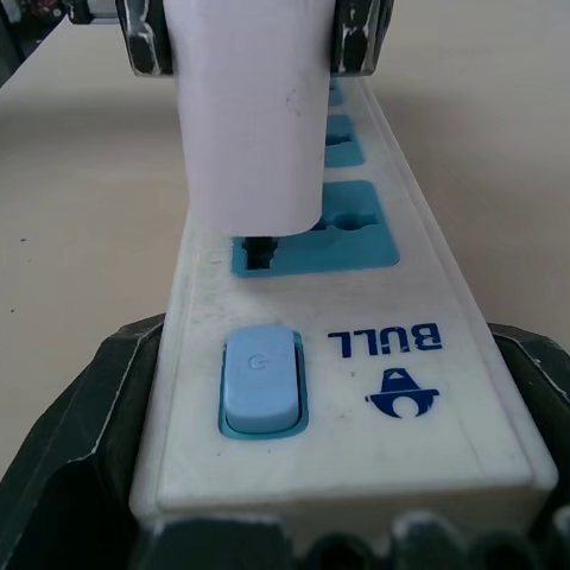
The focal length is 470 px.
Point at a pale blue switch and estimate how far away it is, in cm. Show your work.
Location: (259, 379)
Endpoints: (223, 379), (297, 379)
Apparent span = 297 - 223 = 74 px
Physical span ≈ 1.1 cm
Distance from the camera = focal length · physical span / apparent span = 470 · 1.1 / 74 = 7.0 cm
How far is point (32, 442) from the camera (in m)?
0.06
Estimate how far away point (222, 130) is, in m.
0.07
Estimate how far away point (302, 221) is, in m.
0.08
